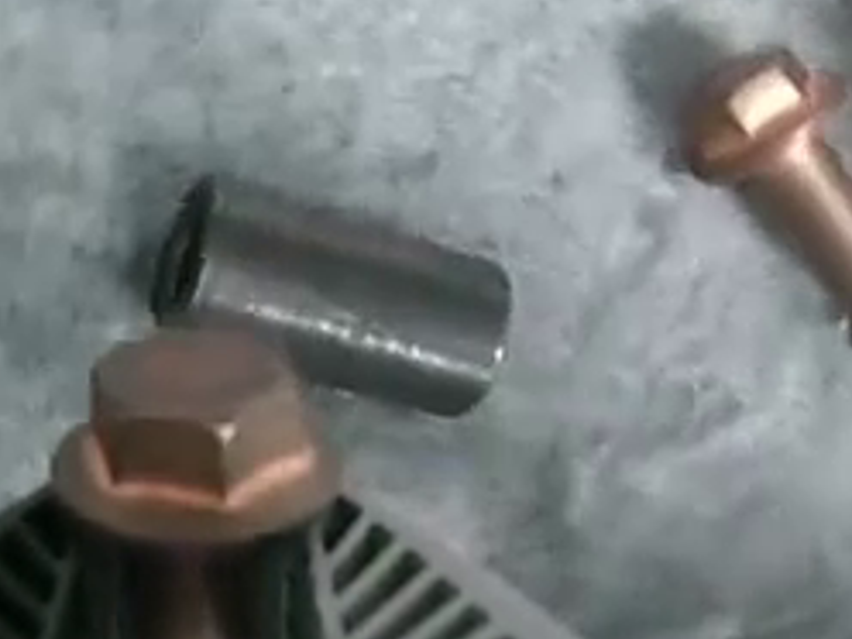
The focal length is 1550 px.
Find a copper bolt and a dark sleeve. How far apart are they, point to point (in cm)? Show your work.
Copper bolt: at (197, 465), depth ≈ 10.6 cm
Dark sleeve: at (341, 293), depth ≈ 15.9 cm
Offset in the image plane ≈ 1.7 cm
Depth offset = 15.9 - 10.6 = 5.3 cm
Distance = √(offset in the image plane² + depth offset²) = √(1.7² + 5.3²) = 5.6 cm
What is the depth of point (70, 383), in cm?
16.1
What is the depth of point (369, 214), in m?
0.178
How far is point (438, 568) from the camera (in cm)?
10.6
